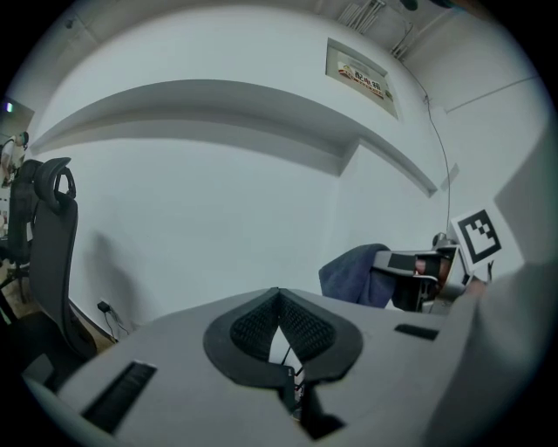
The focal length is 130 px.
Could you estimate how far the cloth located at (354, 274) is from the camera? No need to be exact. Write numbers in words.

Seventeen centimetres.

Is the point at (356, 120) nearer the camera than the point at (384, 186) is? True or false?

True.

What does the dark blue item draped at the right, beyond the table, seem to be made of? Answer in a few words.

Soft fabric

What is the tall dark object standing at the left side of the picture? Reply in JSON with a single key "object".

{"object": "office chair"}

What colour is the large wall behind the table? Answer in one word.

White

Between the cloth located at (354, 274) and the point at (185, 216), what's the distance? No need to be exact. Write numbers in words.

Fifty-four centimetres.

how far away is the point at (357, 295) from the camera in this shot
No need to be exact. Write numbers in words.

Sixteen centimetres.

